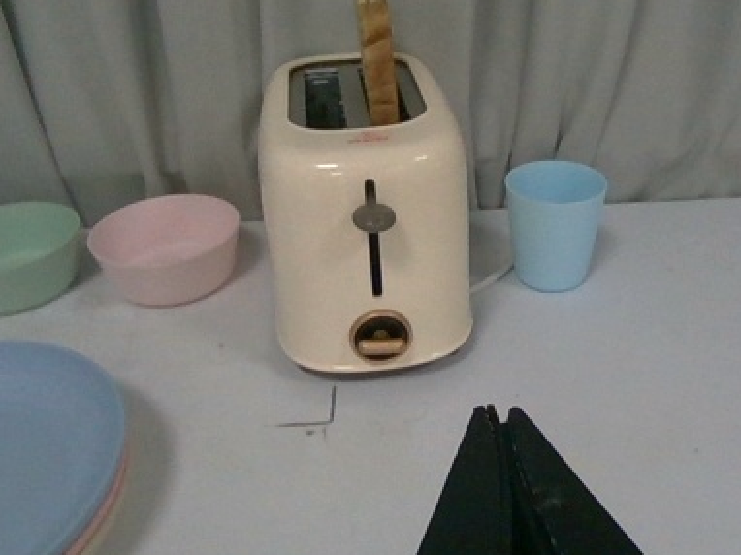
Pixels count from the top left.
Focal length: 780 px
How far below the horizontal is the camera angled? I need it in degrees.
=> Roughly 32 degrees
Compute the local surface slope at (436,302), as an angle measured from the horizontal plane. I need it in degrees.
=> Roughly 86 degrees
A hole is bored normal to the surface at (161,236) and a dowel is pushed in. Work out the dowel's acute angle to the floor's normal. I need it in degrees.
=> Roughly 48 degrees
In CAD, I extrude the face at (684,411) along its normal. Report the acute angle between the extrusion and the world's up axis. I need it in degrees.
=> Roughly 0 degrees
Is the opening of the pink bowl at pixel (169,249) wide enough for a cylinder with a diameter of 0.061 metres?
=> Yes
